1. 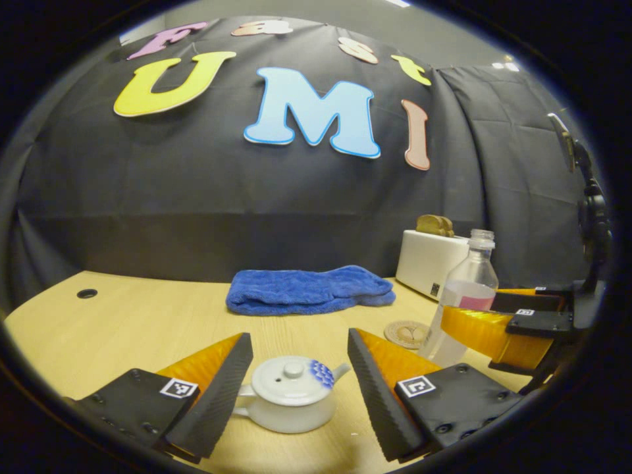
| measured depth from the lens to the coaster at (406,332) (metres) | 0.281 |
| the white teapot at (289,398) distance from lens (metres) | 0.096 |
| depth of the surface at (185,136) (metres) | 0.380 |
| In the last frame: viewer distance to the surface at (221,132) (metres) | 0.411 |
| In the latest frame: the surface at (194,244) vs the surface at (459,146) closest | surface at (194,244) |
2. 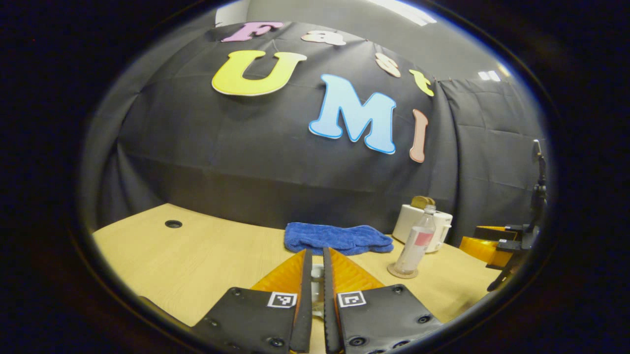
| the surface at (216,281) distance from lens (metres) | 0.174 |
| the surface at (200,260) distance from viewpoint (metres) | 0.211 |
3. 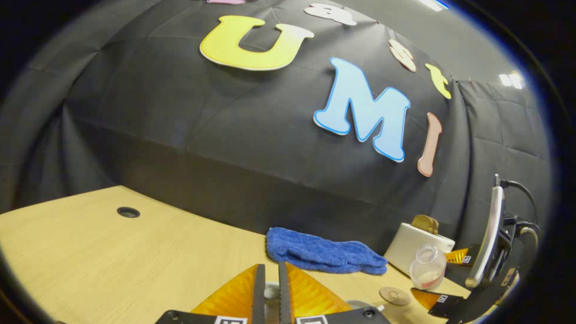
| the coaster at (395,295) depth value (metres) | 0.268 |
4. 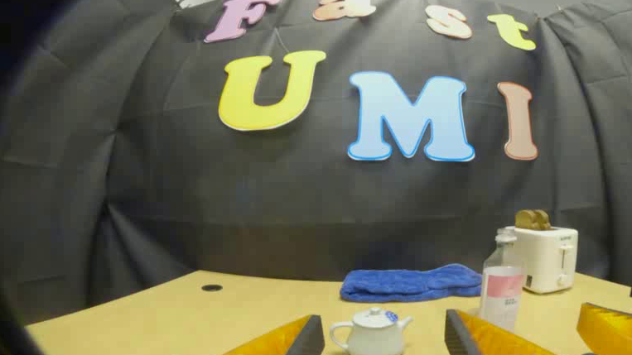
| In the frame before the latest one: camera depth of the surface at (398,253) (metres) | 0.493 |
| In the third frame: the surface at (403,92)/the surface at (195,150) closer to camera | surface at (195,150) |
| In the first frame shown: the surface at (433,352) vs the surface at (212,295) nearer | surface at (433,352) |
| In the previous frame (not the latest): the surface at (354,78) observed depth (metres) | 0.585 |
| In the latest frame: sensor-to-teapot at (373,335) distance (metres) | 0.271 |
